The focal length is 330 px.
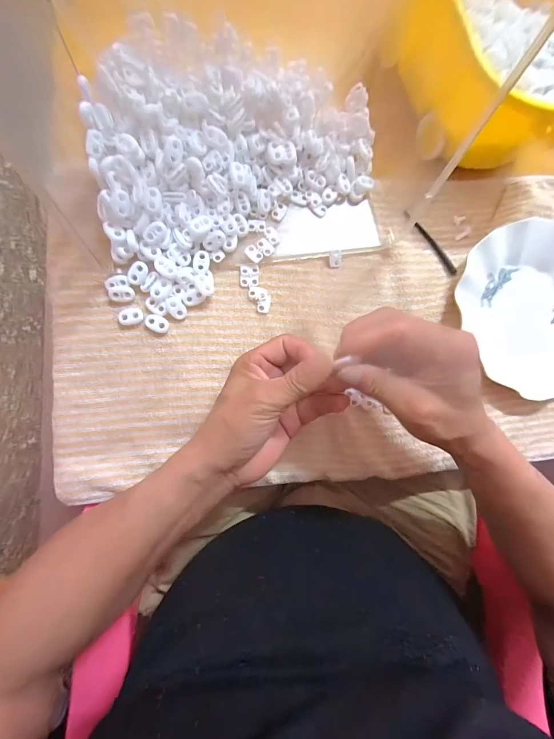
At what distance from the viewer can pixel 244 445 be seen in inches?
9.10

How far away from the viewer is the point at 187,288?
0.32 metres

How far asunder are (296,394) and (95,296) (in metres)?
0.22

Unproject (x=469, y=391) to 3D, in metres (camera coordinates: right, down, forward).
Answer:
(0.127, 0.014, 0.215)

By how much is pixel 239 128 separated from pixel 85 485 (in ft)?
1.17

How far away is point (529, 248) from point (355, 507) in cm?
35.5

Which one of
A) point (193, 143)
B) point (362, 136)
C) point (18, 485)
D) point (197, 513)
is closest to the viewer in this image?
point (197, 513)

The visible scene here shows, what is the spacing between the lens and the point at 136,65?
0.26 metres

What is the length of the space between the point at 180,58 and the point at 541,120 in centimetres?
30.7

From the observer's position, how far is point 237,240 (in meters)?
0.33

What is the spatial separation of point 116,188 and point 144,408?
0.643 feet

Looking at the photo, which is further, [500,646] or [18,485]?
[18,485]

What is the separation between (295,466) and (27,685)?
0.25 m

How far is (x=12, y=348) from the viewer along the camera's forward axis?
2.565 feet

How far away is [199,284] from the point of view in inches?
12.29

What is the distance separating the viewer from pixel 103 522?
24.5 cm

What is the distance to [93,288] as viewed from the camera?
315mm

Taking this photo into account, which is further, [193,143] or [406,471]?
[406,471]

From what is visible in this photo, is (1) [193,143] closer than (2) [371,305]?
Yes

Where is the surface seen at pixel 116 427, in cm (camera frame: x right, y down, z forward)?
(-15.0, 5.4, 30.7)

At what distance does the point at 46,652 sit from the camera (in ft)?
0.76

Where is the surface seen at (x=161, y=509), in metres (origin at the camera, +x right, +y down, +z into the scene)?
(-0.085, 0.103, 0.240)

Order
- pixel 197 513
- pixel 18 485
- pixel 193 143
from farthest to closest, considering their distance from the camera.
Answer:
pixel 18 485 > pixel 193 143 > pixel 197 513
